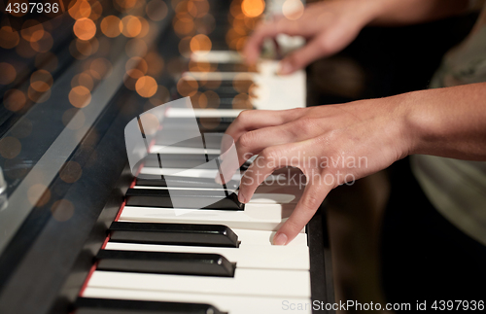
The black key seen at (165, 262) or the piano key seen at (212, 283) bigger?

the piano key

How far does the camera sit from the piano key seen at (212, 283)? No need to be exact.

291 mm

